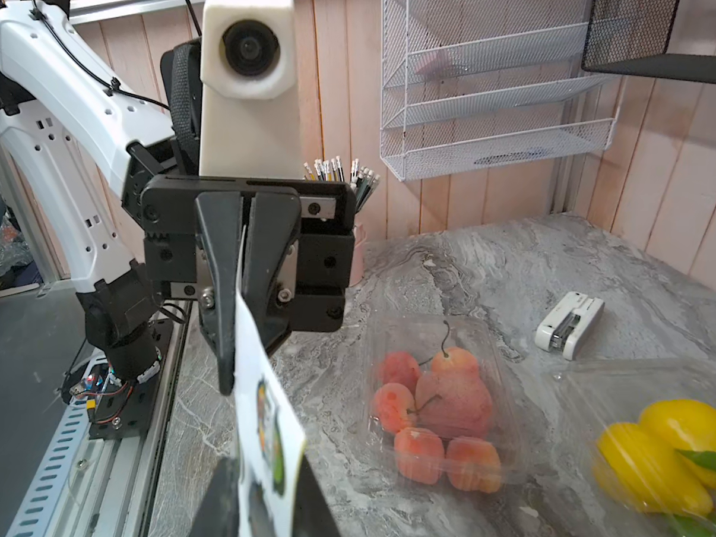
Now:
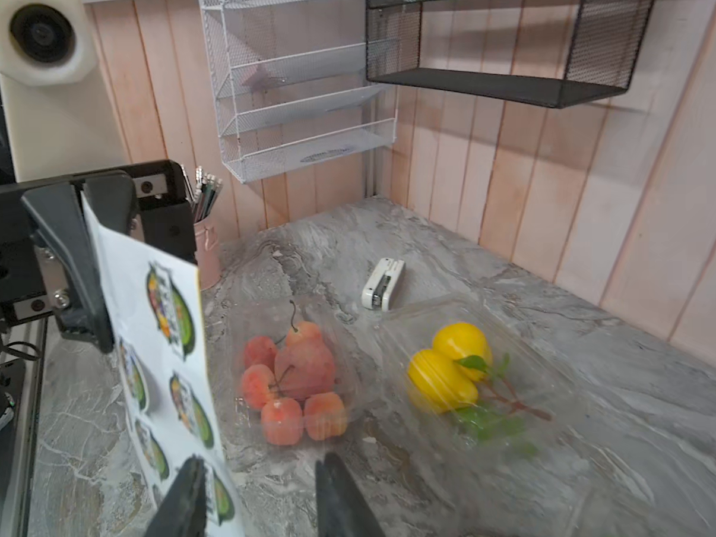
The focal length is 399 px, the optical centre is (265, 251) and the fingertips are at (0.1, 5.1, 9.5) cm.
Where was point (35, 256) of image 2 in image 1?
[195, 252]
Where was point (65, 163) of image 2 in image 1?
[245, 167]
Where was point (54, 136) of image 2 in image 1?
[240, 143]
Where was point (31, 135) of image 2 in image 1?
[220, 140]
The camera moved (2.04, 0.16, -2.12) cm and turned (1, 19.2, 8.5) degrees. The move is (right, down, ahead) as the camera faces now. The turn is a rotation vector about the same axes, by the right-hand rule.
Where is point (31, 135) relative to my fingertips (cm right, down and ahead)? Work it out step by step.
Same point in image 1: (220, 140)
Lens distortion: small, but non-square pixels can throw off triangulation
Estimated depth ≈ 17.3 cm
Right of the camera ≈ -10.1 cm
Down from the camera ≈ -4.7 cm
Offset = (right, down, depth) − fingertips = (-10.1, -4.7, 17.3) − (0.1, 5.1, 9.5) = (-10.2, -9.8, 7.8) cm
Is that point where the fingertips would close? no
